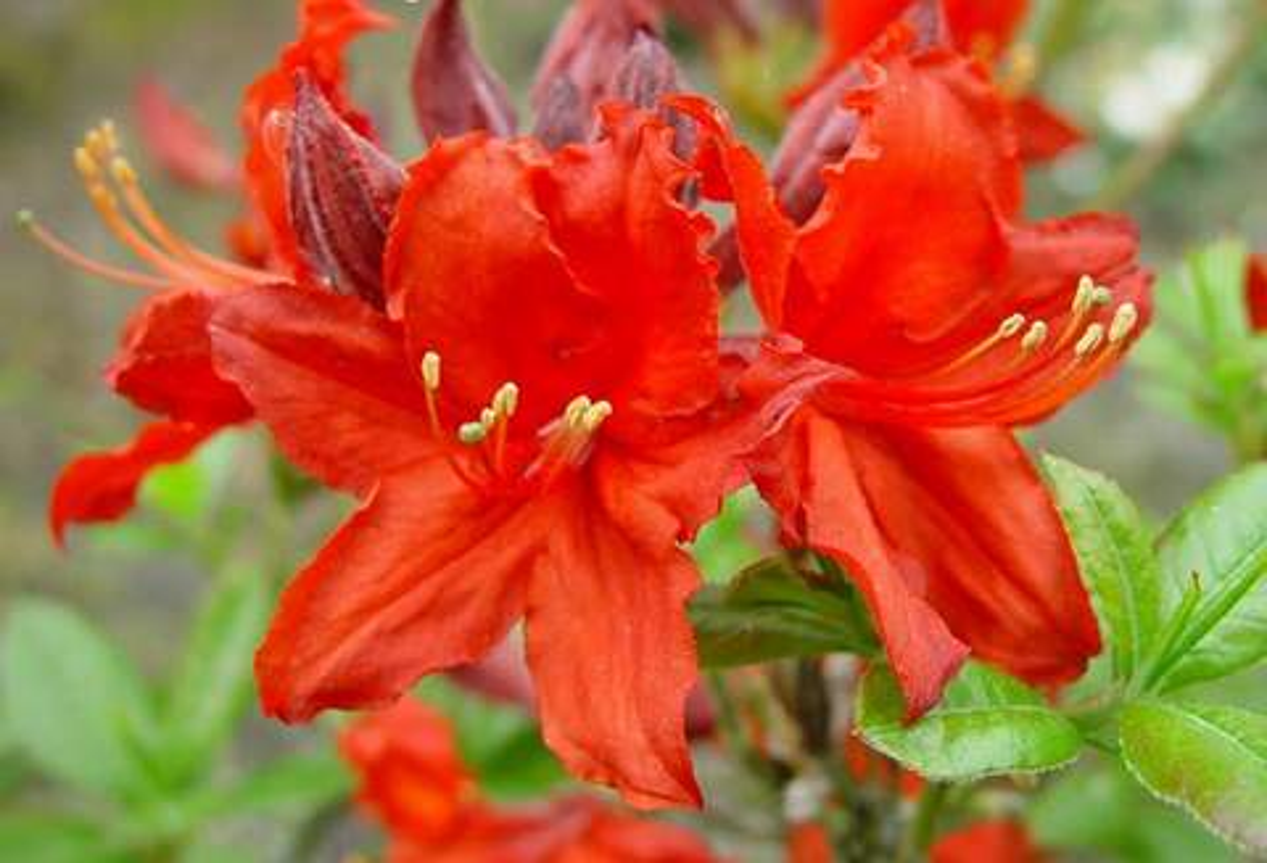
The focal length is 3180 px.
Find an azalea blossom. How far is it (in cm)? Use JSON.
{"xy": [508, 444], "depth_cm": 34.0}
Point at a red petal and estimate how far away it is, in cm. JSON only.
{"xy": [558, 275], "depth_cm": 33.2}
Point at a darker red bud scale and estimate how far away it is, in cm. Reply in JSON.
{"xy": [339, 196], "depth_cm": 32.9}
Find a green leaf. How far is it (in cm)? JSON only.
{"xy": [1112, 560], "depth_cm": 33.3}
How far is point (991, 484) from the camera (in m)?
0.340
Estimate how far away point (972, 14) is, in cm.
44.4
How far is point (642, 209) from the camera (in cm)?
32.2
